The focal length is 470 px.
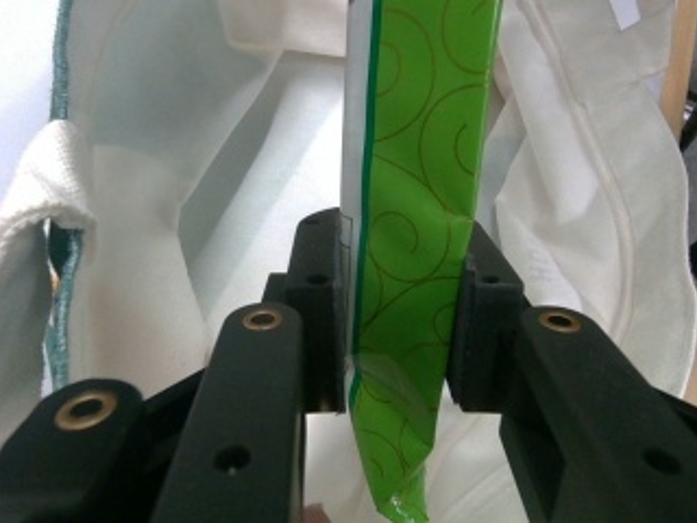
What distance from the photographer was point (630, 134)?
0.642 feet

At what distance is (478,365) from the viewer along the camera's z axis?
87 millimetres

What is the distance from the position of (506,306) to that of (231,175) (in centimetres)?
18.9

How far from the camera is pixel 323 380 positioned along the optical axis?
0.285 feet

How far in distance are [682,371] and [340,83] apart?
0.22 metres

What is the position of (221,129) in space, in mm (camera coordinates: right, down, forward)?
(-58, -60, 215)

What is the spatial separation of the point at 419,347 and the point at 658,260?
0.441 feet

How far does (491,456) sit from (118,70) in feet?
0.59

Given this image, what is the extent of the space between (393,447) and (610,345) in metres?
0.05

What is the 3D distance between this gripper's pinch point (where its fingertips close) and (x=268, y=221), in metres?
0.14

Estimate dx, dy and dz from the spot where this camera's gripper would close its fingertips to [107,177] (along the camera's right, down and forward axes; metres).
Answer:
(-0.087, -0.024, 0.051)

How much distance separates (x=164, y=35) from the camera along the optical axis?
0.19 m

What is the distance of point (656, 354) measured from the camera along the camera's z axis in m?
0.15

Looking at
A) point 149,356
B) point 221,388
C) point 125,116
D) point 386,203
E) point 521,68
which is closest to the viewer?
point 221,388

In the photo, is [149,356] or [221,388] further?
[149,356]

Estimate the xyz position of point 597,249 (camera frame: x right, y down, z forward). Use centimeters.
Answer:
(10.7, -0.5, 20.1)

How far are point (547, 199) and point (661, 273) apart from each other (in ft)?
0.19

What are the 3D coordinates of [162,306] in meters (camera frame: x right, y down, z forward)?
(-0.060, 0.014, 0.152)

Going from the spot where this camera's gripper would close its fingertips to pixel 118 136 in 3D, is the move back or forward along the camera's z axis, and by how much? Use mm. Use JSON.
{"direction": "forward", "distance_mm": 58}

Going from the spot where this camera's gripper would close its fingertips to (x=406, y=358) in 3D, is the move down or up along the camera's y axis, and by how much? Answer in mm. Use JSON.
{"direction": "down", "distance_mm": 24}

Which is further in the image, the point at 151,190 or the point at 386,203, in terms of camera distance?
the point at 151,190

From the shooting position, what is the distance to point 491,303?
8.2 centimetres

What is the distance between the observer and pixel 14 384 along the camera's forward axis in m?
0.10

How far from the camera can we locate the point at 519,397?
0.259 feet

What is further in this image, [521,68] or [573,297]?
[521,68]

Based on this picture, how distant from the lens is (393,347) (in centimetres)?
9.5

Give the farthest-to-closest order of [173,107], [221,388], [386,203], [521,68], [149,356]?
1. [521,68]
2. [173,107]
3. [149,356]
4. [386,203]
5. [221,388]
